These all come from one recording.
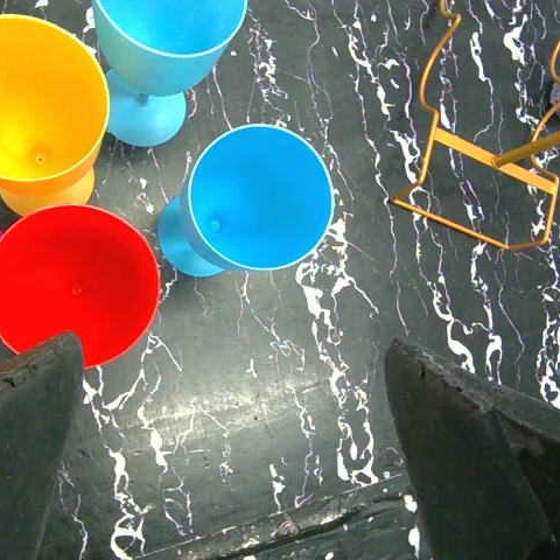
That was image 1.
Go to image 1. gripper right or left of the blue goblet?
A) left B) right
B)
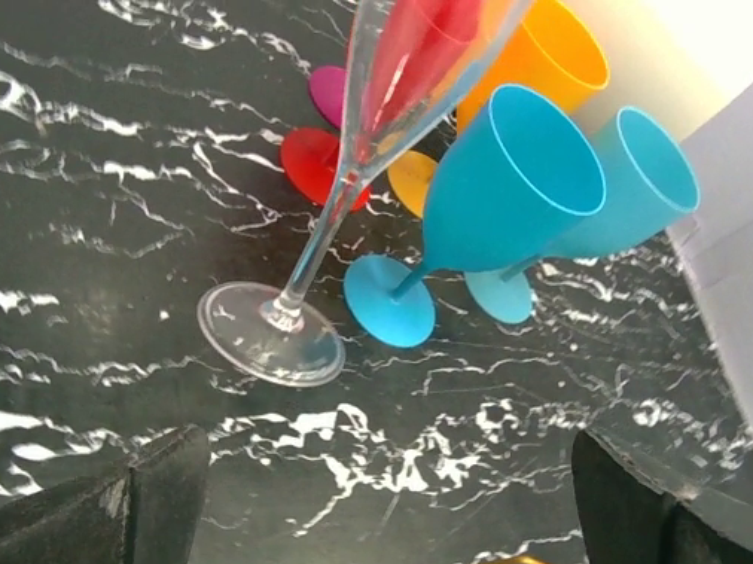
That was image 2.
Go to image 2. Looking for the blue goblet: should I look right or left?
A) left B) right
B)
